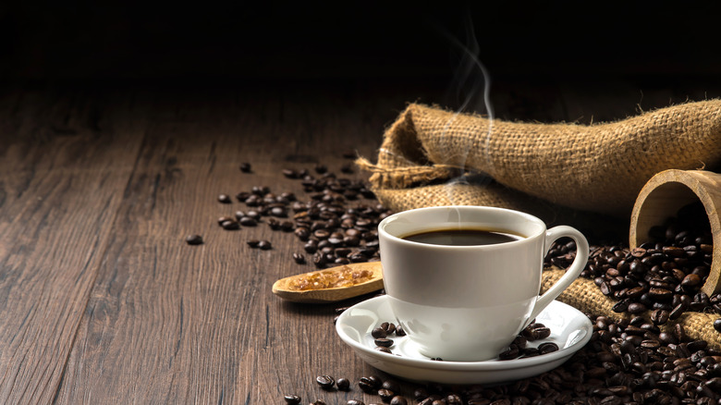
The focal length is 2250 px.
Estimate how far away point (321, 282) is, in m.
1.499
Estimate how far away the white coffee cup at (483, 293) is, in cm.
136.7
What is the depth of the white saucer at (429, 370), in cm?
137.4
